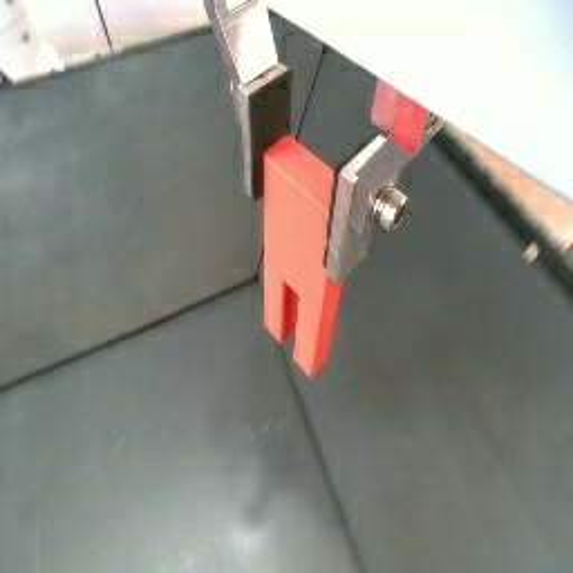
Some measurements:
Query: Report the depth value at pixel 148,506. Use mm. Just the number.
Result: 306
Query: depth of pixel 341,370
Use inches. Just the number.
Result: 12.2
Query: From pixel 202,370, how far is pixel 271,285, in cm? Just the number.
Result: 20.1
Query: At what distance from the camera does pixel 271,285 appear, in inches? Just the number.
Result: 7.6
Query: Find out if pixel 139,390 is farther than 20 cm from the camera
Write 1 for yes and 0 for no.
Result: 1
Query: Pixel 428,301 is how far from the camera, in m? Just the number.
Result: 0.267
